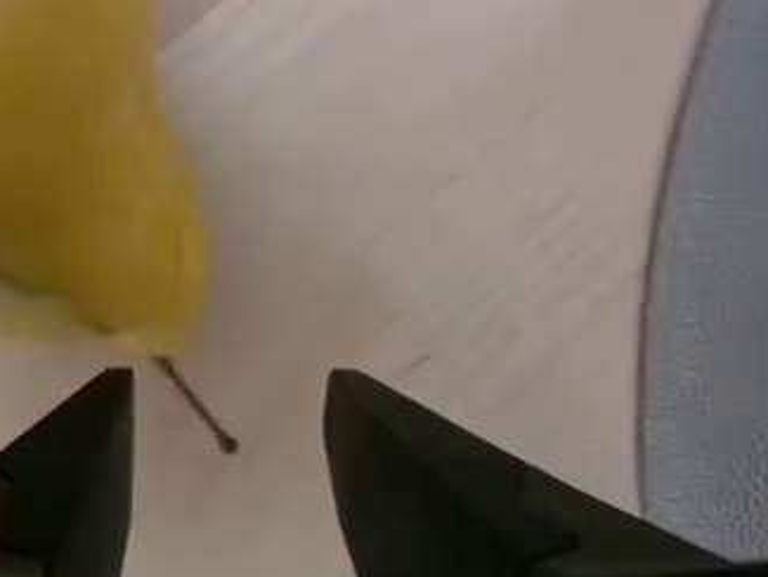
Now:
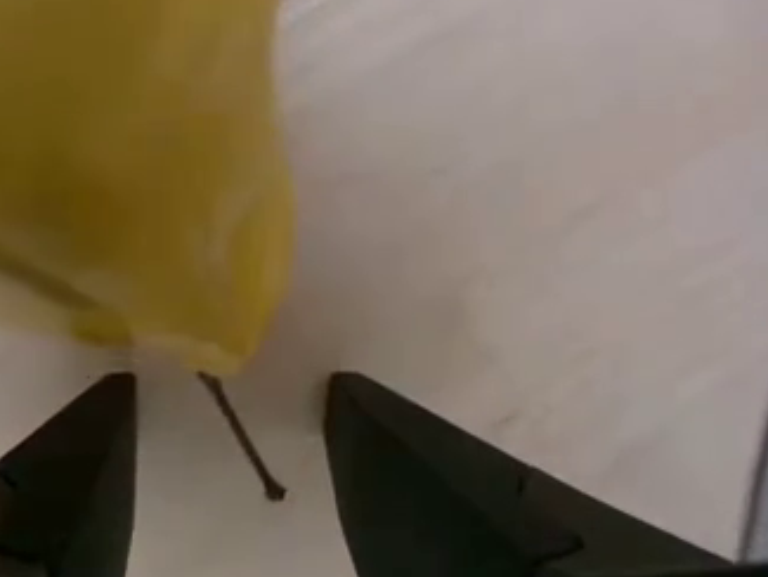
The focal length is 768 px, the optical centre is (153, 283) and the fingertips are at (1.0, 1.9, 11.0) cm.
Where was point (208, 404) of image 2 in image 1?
[164, 381]
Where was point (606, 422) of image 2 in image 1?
[502, 356]
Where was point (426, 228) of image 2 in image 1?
[324, 210]
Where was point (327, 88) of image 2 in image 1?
[224, 105]
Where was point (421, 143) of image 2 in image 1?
[309, 139]
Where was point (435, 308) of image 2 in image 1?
[345, 275]
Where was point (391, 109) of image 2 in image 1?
[279, 115]
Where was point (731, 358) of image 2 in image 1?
[595, 286]
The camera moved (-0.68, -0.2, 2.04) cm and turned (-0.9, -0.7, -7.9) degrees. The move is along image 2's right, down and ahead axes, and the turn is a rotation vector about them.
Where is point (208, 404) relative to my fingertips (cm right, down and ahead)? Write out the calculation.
In image 1: (164, 381)
Lens distortion: small
Without the rotation = (164, 381) rotated by (0.9, 0.7, 7.9) degrees = (161, 370)
Parallax in x = 161 - 208 = -47 px
Pixels from centre = 161 - 153 = 8 px
Depth = (focal length * move right - pixels from centre * move ahead) / parallax = (768 * (-0.68) - 8 * 2.04) / (-47) = (-522.24 - 16.32) / (-47) = -538.56 / (-47) = 11.5 cm
Right of the camera = (x - centre x) * depth / focal length = (208 - 153) * 11.5 / 768 = 0.8 cm
Down from the camera = (y - centre y) * depth / focal length = (404 - 283) * 11.5 / 768 = 1.8 cm
From the fingertips = (right, down, depth) - fingertips = (0.8, 1.8, 11.5) - (1.0, 1.9, 11.0) = (-0.2, -0.1, 0.5) cm
Between the fingers? yes
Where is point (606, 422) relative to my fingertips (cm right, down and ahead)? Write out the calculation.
In image 1: (502, 356)
Lens distortion: small
Without the rotation = (502, 356) rotated by (0.9, 0.7, 7.9) degrees = (500, 392)
Parallax in x = 500 - 606 = -106 px
Pixels from centre = 500 - 153 = 347 px
Depth = (focal length * move right - pixels from centre * move ahead) / parallax = (768 * (-0.68) - 347 * 2.04) / (-106) = (-522.24 - 707.88) / (-106) = -1230.12 / (-106) = 11.6 cm
Right of the camera = (x - centre x) * depth / focal length = (606 - 153) * 11.6 / 768 = 6.8 cm
Down from the camera = (y - centre y) * depth / focal length = (422 - 283) * 11.6 / 768 = 2.1 cm
From the fingertips = (right, down, depth) - fingertips = (6.8, 2.1, 11.6) - (1.0, 1.9, 11.0) = (5.8, 0.2, 0.6) cm
Between the fingers? no
